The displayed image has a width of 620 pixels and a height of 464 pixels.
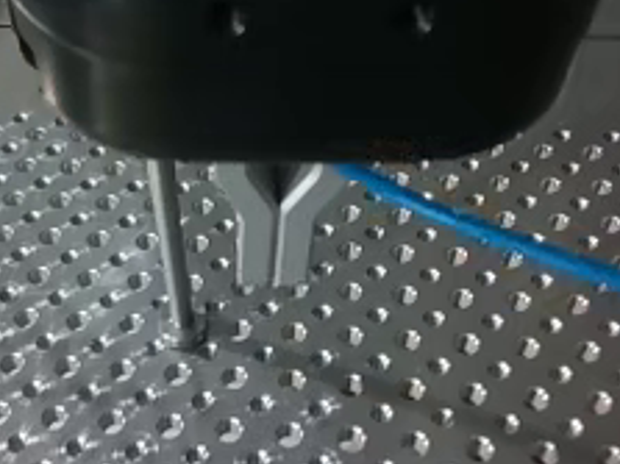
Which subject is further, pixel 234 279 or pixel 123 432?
pixel 234 279

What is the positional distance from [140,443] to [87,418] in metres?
0.021

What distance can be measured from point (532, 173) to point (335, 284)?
4.00 inches

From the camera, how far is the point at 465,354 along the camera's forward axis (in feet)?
1.017

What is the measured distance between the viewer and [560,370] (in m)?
0.302

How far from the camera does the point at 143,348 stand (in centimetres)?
30.0

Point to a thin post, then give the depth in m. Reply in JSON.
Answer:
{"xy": [173, 268], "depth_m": 0.275}

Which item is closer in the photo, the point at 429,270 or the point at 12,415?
the point at 12,415

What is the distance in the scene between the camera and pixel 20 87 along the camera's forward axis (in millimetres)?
391

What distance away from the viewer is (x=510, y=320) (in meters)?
0.314

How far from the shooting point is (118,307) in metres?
0.311

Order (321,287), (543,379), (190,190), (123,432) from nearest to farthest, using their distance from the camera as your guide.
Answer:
(123,432) → (543,379) → (321,287) → (190,190)

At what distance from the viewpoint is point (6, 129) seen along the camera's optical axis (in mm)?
372

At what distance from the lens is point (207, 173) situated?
1.173ft

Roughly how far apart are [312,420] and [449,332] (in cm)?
6.1

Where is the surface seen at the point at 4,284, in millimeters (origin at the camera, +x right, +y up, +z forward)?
(-118, -20, 315)

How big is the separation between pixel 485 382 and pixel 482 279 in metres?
0.046

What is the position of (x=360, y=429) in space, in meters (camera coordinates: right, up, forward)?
(0.016, -0.065, 0.284)
